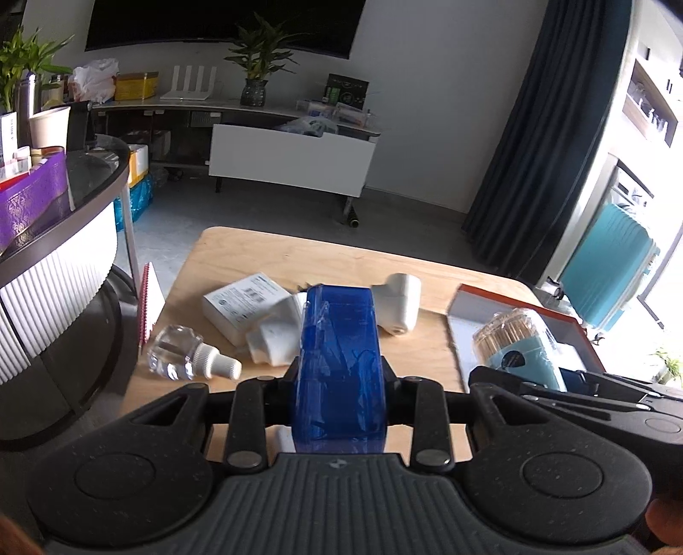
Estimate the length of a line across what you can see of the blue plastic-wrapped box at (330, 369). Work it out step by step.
Actual size ≈ 2.9 cm
Edges: (299, 369), (381, 369)
Apparent size = 381 − 299 = 82 px
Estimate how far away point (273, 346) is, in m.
0.246
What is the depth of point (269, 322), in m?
0.255
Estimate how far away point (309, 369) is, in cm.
10.9
